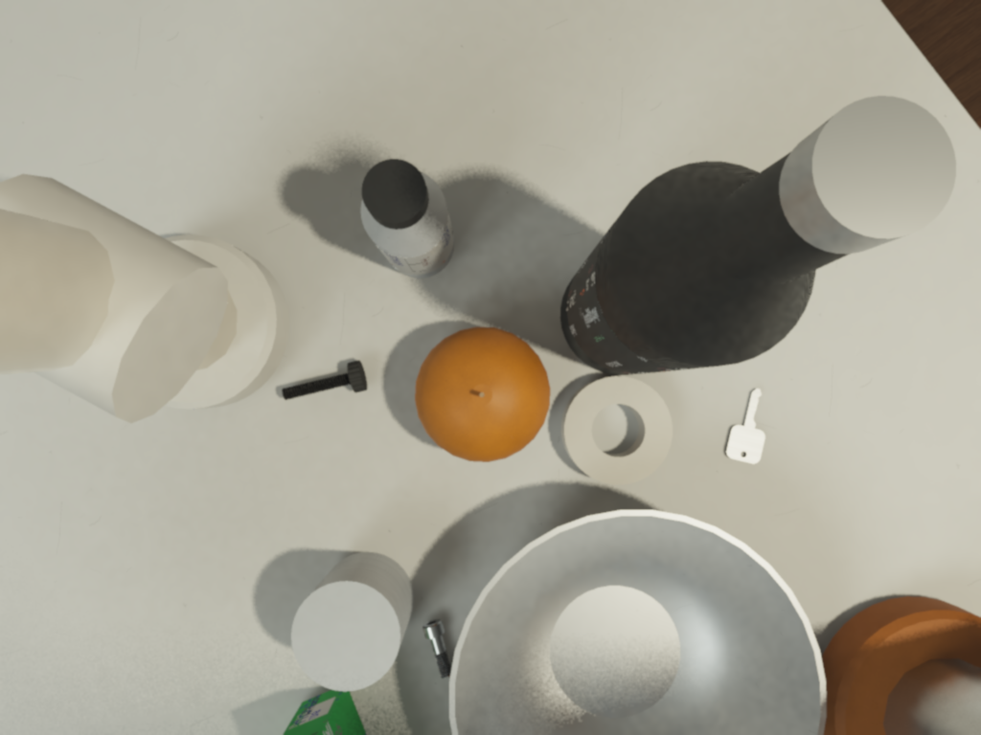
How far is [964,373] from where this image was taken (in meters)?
0.449

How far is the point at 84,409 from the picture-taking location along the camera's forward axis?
0.448 meters

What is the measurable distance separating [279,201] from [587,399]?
22.9 centimetres

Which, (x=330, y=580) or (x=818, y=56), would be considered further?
(x=818, y=56)

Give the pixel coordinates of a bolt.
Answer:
(332, 382)

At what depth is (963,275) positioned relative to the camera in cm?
45.1

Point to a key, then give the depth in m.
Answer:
(746, 435), 0.445 m

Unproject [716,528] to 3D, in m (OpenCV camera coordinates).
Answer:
(0.118, 0.084, 0.375)

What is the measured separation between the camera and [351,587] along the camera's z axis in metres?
0.378

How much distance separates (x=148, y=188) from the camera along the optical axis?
452mm

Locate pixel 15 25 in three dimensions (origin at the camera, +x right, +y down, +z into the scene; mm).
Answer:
(-301, -217, 455)

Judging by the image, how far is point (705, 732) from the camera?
1.394 ft

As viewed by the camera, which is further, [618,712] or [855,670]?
[618,712]

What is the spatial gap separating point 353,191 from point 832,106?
0.308 meters

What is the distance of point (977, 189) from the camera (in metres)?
0.452

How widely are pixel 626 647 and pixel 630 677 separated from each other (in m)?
0.018

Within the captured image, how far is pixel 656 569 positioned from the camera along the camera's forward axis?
0.436m

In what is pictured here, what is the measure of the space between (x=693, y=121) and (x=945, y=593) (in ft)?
1.095
